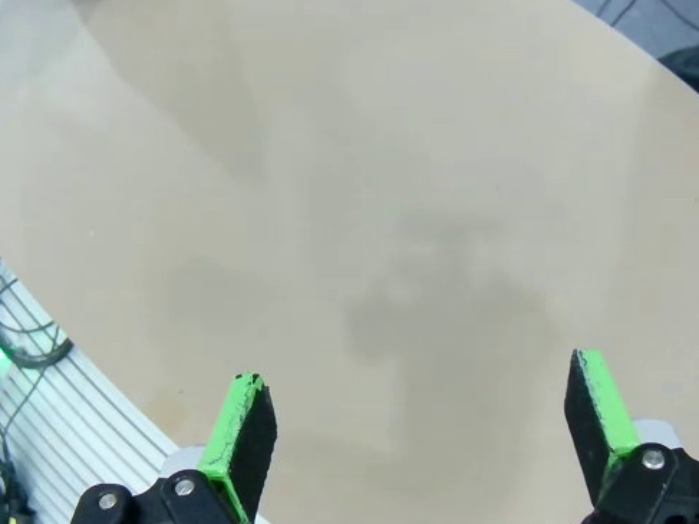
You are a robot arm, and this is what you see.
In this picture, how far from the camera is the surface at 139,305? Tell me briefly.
Approximately 50.3 cm.

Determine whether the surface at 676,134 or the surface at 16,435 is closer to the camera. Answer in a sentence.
The nearer one is the surface at 676,134.

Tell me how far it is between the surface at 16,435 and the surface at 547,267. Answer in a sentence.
I'd say 80.9 cm.

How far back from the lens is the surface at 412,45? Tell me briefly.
Roughly 47.0 cm from the viewpoint.

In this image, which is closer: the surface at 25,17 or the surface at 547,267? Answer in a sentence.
The surface at 547,267 is the nearer one.

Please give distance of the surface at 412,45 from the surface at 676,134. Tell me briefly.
Roughly 27.5 cm in a straight line.

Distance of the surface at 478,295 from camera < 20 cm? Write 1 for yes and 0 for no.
0

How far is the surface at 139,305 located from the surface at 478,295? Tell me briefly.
~33.4 cm

